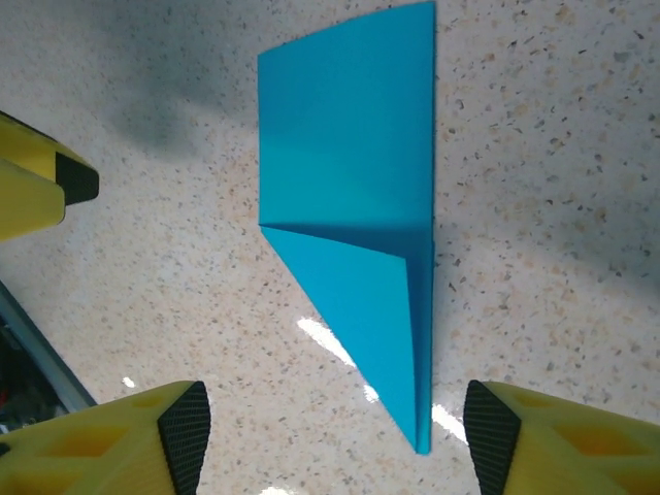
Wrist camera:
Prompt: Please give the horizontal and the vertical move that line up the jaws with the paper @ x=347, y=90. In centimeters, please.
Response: Approximately 0.5 centimetres right and 5.7 centimetres up.

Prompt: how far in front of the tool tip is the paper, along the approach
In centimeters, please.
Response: Around 13.5 centimetres to go.

